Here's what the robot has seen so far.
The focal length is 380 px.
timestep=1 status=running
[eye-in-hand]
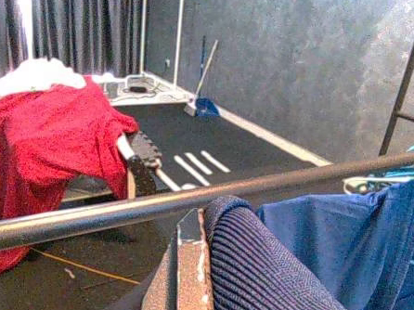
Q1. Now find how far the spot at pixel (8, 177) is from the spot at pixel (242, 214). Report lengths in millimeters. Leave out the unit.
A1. 1123

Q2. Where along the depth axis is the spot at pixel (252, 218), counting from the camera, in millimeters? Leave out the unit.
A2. 89

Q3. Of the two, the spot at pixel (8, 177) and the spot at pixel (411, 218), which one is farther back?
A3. spot at pixel (8, 177)

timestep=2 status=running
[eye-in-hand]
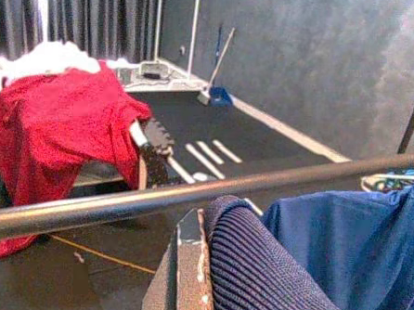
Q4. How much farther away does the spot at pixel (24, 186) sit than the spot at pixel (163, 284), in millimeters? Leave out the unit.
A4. 980

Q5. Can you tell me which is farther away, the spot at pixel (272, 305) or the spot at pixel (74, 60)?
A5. spot at pixel (74, 60)

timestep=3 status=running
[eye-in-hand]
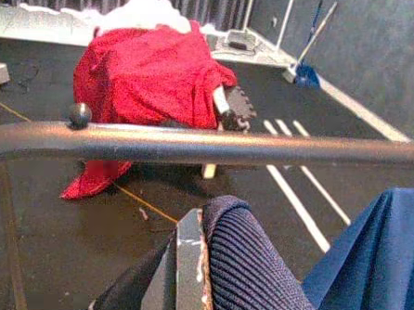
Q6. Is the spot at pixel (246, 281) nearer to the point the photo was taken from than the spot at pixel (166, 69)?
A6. yes

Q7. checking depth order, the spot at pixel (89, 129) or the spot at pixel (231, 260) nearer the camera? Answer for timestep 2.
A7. spot at pixel (231, 260)

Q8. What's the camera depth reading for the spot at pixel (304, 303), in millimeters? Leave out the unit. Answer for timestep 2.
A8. 73

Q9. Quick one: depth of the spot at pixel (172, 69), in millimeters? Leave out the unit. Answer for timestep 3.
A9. 1237

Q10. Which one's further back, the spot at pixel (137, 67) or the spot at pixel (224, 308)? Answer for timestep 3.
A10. spot at pixel (137, 67)

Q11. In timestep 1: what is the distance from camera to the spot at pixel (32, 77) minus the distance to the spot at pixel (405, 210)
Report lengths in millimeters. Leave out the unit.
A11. 1093

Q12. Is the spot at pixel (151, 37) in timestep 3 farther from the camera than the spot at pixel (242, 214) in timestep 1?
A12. yes

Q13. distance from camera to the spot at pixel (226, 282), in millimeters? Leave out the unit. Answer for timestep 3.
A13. 73

